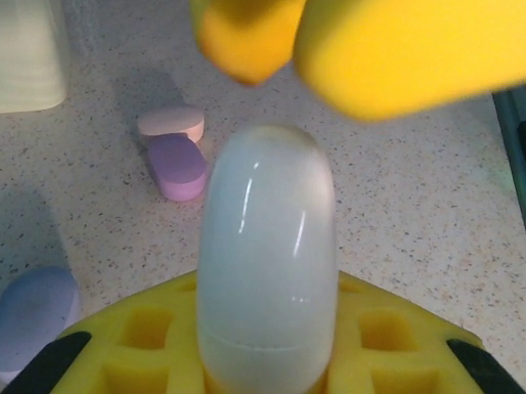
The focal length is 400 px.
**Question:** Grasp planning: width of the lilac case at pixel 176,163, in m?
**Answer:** 0.042 meters

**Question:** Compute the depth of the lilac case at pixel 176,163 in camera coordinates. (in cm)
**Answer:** 30.8 centimeters

